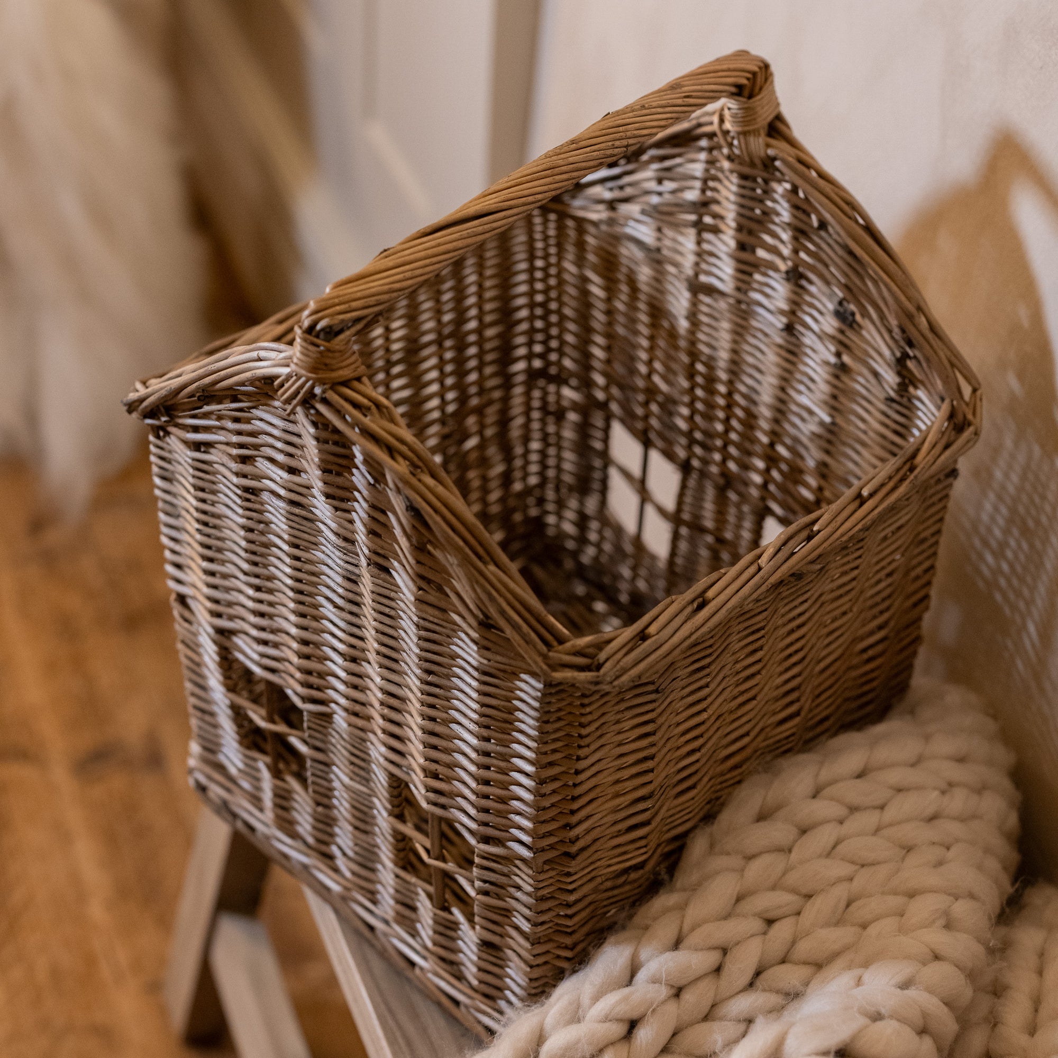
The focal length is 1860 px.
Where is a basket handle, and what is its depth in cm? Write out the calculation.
Pixel: (512, 203)
Endpoints: (292, 359), (762, 59)
Size in pixels = sqrt((762 - 292)^2 + (359 - 59)^2) = 558 px
Physical size: about 24.8 cm
Depth = focal length * physical size / size in pixels = 1860 * 24.8 / 558 = 82.7 cm
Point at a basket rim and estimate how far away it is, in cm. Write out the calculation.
Pixel: (493, 217)
Endpoints: (125, 401), (969, 369)
Size in pixels = sqrt((969 - 125)^2 + (401 - 369)^2) = 845 px
Physical size: about 37.4 cm
Depth = focal length * physical size / size in pixels = 1860 * 37.4 / 845 = 82.3 cm
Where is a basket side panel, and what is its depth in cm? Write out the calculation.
Pixel: (358, 694)
Endpoints: (206, 406), (519, 999)
Size in pixels = sqrt((519 - 206)^2 + (999 - 406)^2) = 671 px
Physical size: about 32.0 cm
Depth = focal length * physical size / size in pixels = 1860 * 32.0 / 671 = 88.7 cm
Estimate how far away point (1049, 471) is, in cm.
97.2
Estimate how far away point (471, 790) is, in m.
0.849
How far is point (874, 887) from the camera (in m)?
0.865
